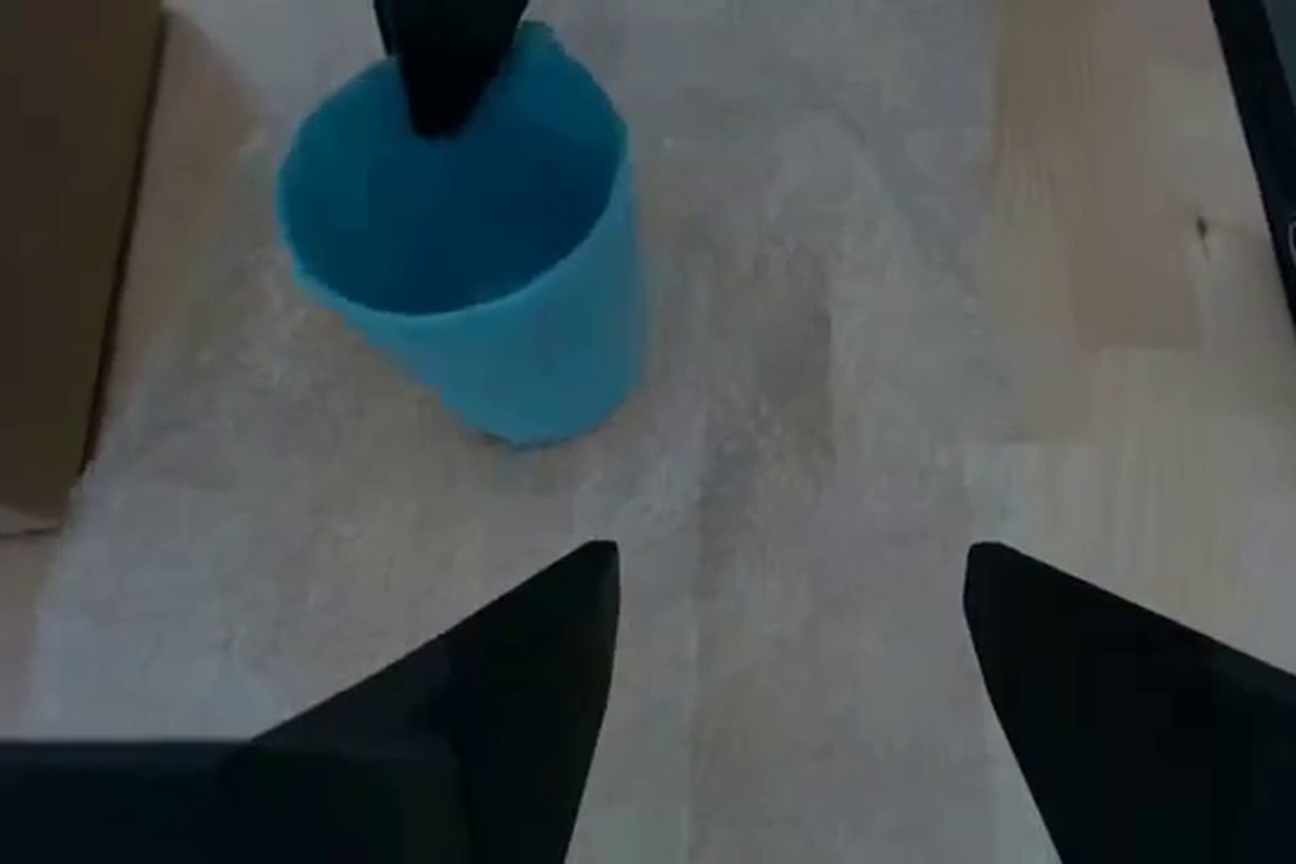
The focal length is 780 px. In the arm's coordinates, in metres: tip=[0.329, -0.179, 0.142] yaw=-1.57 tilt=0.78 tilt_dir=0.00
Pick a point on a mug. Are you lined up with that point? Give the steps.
Mug: at (464, 241)
Going straight down, the gripper lands at: (756, 693)
Gap right in the image ≈ -0.094 m
Gap up in the image ≈ 0.137 m
Image right, in the arm's axes = (cos(yaw), sin(yaw)) = (cos(-1.57), sin(-1.57)) = (0.001, -1.000)
Image up, in the arm's axes = (-sin(yaw), cos(yaw)) = (1.000, 0.001)
Move = gap right × image right + gap up × image up = -0.094 × (0.001, -1.000) + 0.137 × (1.000, 0.001) = (0.137, 0.094) m
New position = tip + move = (0.329, -0.179) + (0.137, 0.094) = (0.466, -0.085) m
Distance to move = √(0.137² + 0.094²) = 0.166 m
Lined up (within 0.02 m)? 0.166 ≥ 0.02, so no
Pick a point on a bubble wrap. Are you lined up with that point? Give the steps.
Bubble wrap: at (879, 337)
Going straight down, the gripper lands at: (756, 693)
Gap right in the image ≈ 0.046 m
Gap up in the image ≈ 0.118 m
Image right, in the arm's axes = (cos(yaw), sin(yaw)) = (cos(-1.57), sin(-1.57)) = (0.001, -1.000)
Image up, in the arm's axes = (-sin(yaw), cos(yaw)) = (1.000, 0.001)
Move = gap right × image right + gap up × image up = 0.046 × (0.001, -1.000) + 0.118 × (1.000, 0.001) = (0.118, -0.046) m
New position = tip + move = (0.329, -0.179) + (0.118, -0.046) = (0.447, -0.225) m
Distance to move = √(0.118² + (-0.046)²) = 0.127 m
Lined up (within 0.02 m)? 0.127 ≥ 0.02, so no
